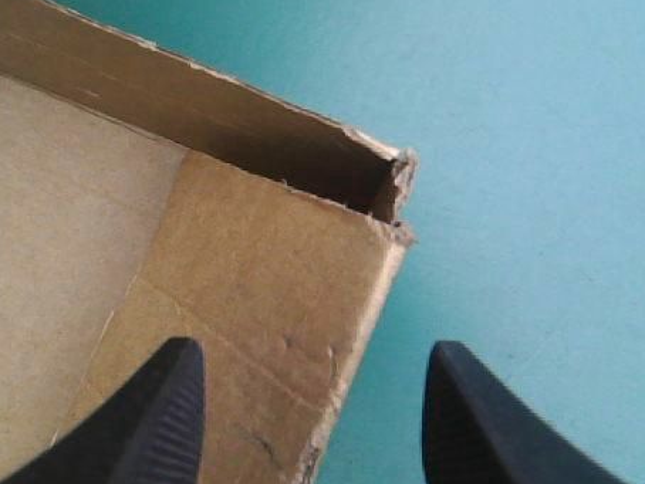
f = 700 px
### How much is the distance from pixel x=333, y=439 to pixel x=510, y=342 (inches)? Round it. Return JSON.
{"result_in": 3}

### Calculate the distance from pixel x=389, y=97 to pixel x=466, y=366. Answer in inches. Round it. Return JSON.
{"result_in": 7}

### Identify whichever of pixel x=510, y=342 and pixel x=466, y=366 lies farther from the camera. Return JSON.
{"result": "pixel x=510, y=342"}

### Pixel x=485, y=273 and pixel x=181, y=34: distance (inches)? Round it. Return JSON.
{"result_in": 6}

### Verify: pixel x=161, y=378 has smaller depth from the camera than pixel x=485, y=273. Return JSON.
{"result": true}

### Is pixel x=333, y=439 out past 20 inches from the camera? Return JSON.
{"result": false}

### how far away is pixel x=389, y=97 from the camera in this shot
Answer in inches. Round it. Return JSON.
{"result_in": 10}

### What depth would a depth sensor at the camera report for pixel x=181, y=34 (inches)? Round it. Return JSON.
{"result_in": 10}

